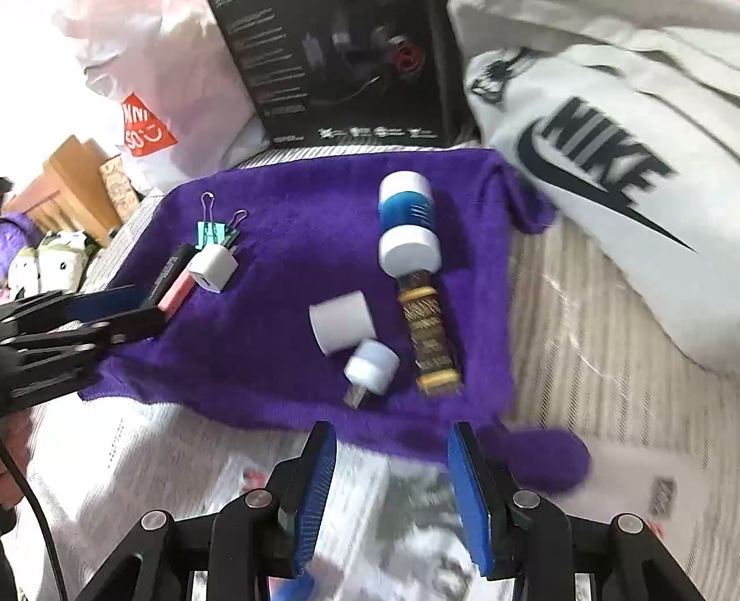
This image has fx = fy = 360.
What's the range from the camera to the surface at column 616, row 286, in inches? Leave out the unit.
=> 7.7
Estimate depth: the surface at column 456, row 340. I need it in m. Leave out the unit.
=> 0.194
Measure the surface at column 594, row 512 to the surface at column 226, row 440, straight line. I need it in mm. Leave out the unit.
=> 216
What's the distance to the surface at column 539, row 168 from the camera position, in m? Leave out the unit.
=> 0.217
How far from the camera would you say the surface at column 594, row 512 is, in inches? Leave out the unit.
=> 4.9
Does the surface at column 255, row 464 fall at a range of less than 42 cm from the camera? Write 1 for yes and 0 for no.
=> 1
